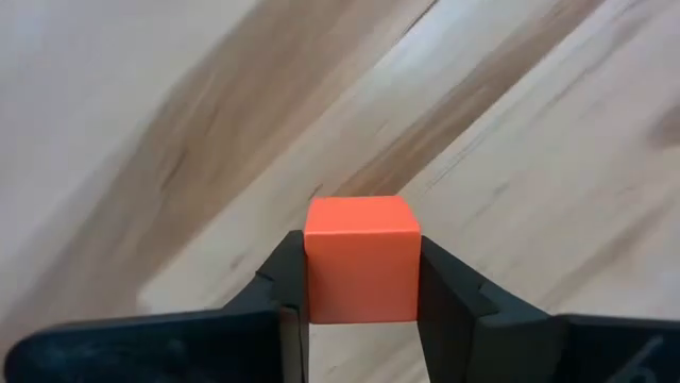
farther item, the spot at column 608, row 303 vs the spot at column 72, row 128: the spot at column 608, row 303
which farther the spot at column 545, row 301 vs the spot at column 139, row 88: the spot at column 545, row 301
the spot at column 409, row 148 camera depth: 5.2 in
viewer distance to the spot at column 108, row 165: 4.7 in
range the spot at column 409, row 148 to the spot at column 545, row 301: 3.8 in
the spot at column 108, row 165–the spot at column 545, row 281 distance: 7.2 in
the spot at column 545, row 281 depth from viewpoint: 6.0 in
